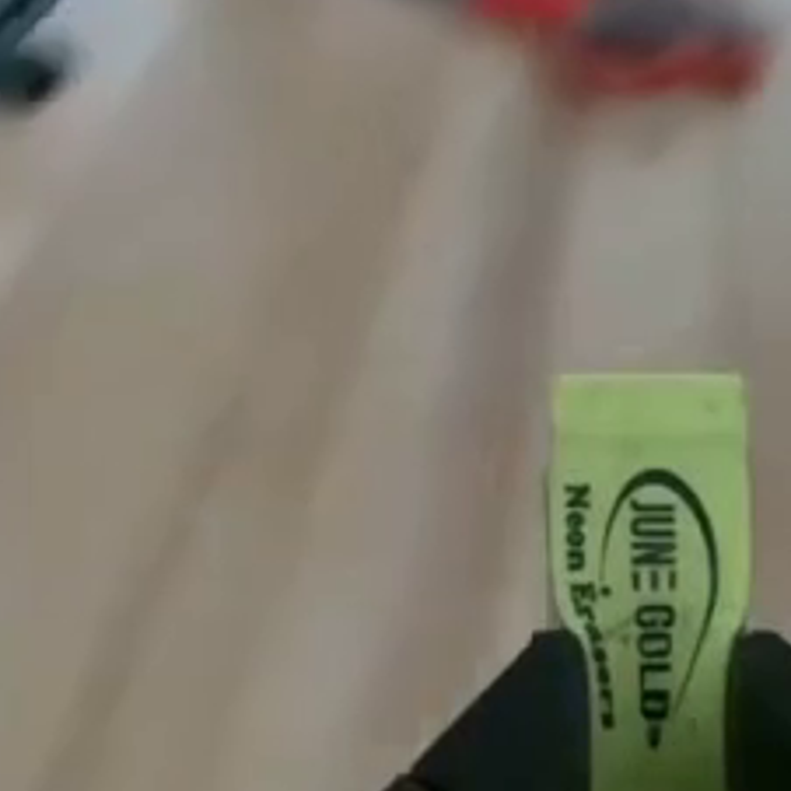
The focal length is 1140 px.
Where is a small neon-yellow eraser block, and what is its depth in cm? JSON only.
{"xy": [645, 607], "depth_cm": 10.1}
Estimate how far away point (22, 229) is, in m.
0.295
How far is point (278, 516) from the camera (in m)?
0.243
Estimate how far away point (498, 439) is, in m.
0.260
